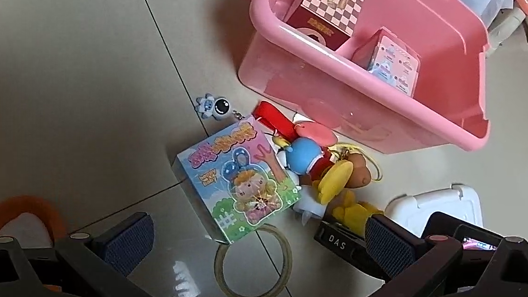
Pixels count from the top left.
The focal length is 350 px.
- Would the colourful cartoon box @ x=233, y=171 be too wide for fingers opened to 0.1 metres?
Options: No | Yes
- No
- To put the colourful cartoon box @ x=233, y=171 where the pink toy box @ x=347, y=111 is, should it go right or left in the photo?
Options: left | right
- right
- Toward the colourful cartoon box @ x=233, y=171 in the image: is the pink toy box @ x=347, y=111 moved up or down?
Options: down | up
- down
